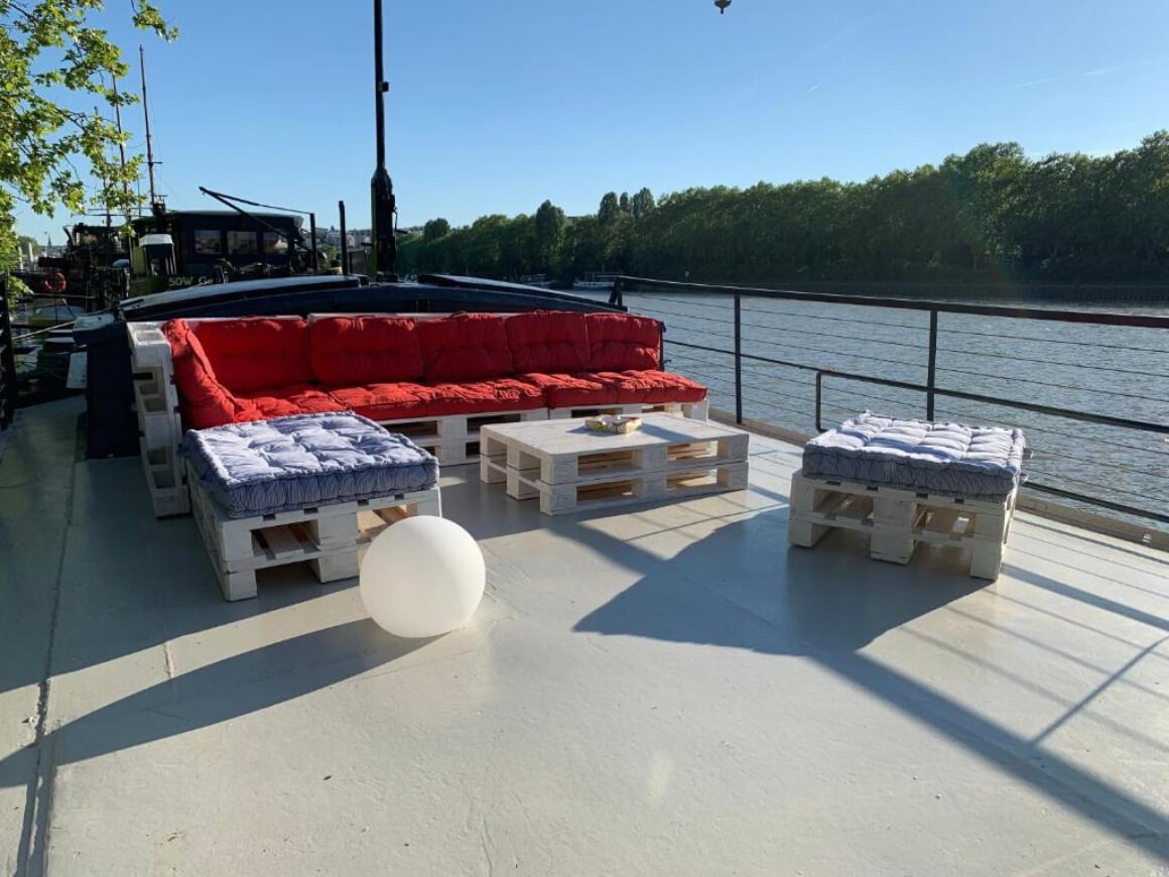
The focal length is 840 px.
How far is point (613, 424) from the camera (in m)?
4.379
